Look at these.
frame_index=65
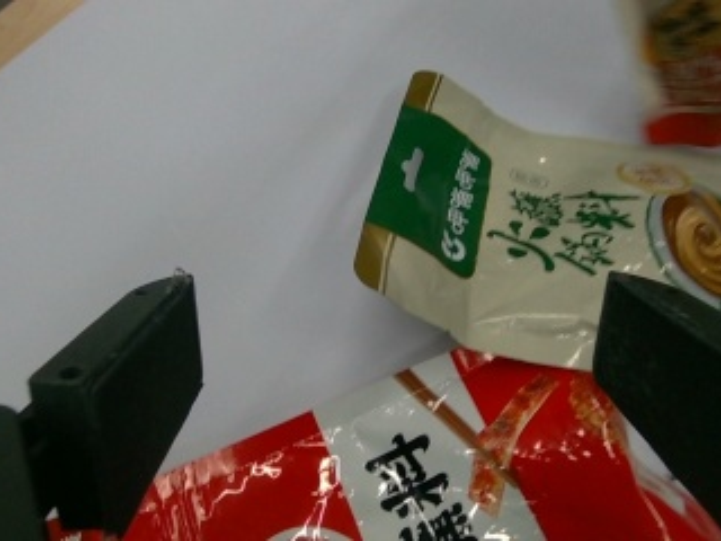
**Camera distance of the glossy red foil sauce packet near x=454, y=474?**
In this image, the depth of the glossy red foil sauce packet near x=454, y=474 is roughly 17cm.

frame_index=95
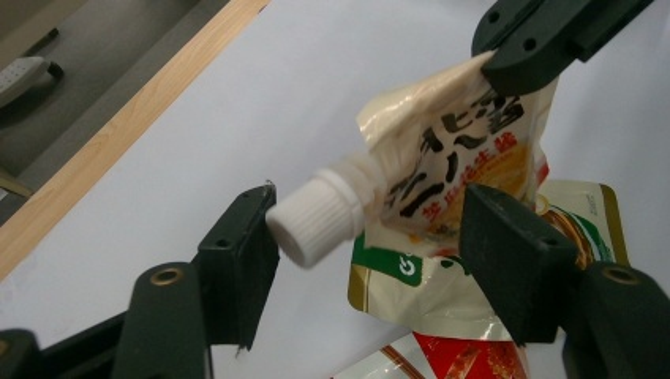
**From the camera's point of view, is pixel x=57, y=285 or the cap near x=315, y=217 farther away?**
Between the cap near x=315, y=217 and pixel x=57, y=285, the greater distance from the camera belongs to pixel x=57, y=285.

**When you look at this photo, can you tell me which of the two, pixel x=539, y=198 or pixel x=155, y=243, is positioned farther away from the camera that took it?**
Out of pixel x=539, y=198 and pixel x=155, y=243, the one further from the camera is pixel x=155, y=243.

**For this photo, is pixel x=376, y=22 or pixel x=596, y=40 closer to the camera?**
For pixel x=376, y=22 versus pixel x=596, y=40, closer to the camera is pixel x=596, y=40.

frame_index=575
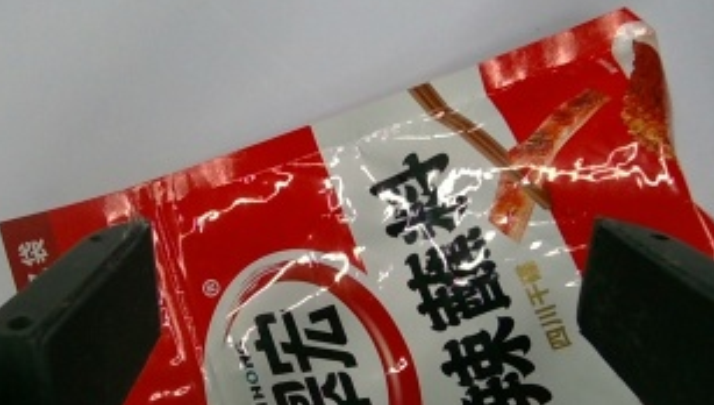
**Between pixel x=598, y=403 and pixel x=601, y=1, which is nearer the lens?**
Comparing how far pixel x=601, y=1 and pixel x=598, y=403 are from the camera, the nearer is pixel x=598, y=403.

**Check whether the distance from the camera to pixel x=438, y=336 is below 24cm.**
yes

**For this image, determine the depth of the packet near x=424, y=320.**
Relative to the camera, the packet near x=424, y=320 sits at a depth of 16cm.

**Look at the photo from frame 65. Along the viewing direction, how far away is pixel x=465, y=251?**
Measured from the camera, pixel x=465, y=251 is 20cm away.

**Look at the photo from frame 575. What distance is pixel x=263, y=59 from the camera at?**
Pixel x=263, y=59 has a depth from the camera of 18cm.

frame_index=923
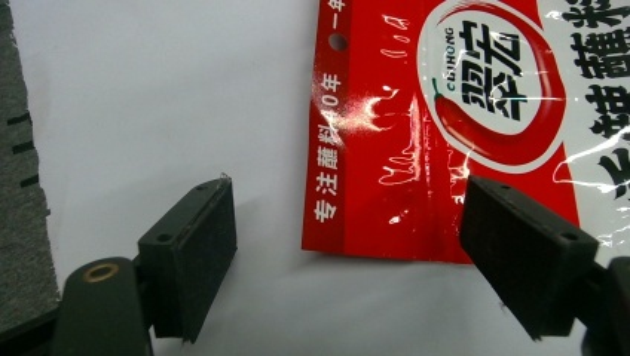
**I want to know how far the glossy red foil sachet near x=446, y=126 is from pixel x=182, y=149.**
A straight line from the glossy red foil sachet near x=446, y=126 to pixel x=182, y=149 would be 10cm long.

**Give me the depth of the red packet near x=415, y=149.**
The distance between the lens and the red packet near x=415, y=149 is 12cm.

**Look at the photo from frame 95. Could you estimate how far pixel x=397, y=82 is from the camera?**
The estimated depth of pixel x=397, y=82 from the camera is 33cm.

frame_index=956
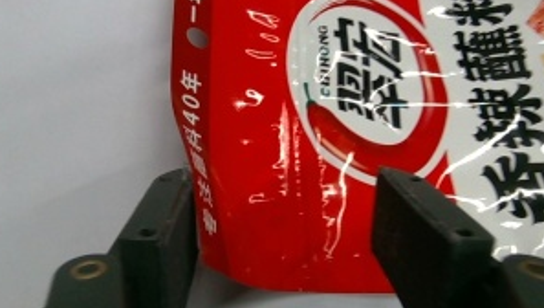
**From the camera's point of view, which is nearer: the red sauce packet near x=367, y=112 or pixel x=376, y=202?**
Looking at the red sauce packet near x=367, y=112 and pixel x=376, y=202, the camera sits closer to pixel x=376, y=202.

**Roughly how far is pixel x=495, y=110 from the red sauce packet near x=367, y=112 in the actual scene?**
From pixel x=495, y=110 to the red sauce packet near x=367, y=112 it is 5cm.

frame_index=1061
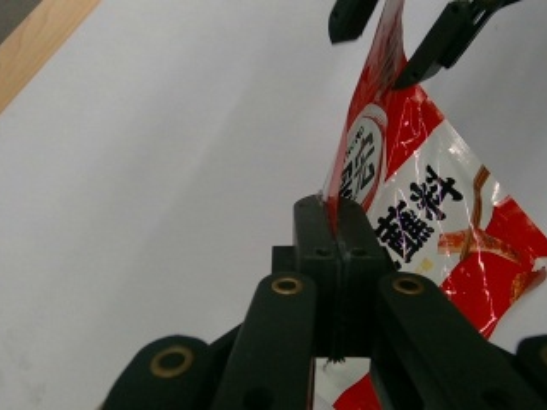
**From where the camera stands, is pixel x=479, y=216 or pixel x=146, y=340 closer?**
For pixel x=479, y=216 versus pixel x=146, y=340, closer to the camera is pixel x=479, y=216.

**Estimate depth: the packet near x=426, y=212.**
The estimated depth of the packet near x=426, y=212 from the camera is 21cm.

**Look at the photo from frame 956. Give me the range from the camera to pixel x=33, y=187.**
The camera's distance to pixel x=33, y=187 comes out to 12cm.

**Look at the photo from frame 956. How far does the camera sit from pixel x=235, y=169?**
Pixel x=235, y=169 sits 12cm from the camera.

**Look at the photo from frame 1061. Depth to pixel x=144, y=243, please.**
Along the camera's viewing axis, pixel x=144, y=243 is 26cm out.

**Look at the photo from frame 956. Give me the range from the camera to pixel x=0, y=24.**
Measured from the camera, pixel x=0, y=24 is 14cm away.

